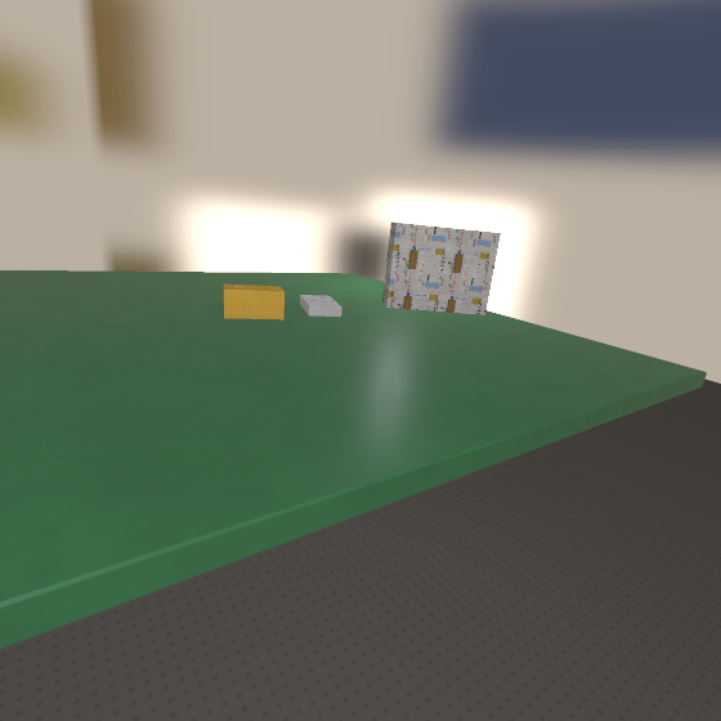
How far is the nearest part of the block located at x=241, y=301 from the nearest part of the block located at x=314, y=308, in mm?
56 mm
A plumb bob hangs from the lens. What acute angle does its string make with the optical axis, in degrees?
72 deg
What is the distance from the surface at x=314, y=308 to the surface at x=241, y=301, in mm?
151 mm
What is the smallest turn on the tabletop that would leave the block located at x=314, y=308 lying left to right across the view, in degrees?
73 deg
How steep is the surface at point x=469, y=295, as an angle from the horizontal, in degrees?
90 deg
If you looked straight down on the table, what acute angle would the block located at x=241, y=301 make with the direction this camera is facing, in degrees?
71 deg
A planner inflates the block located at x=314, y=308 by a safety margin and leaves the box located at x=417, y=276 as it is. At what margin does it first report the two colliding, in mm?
140 mm
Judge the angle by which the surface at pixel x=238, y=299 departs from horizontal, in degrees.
90 deg
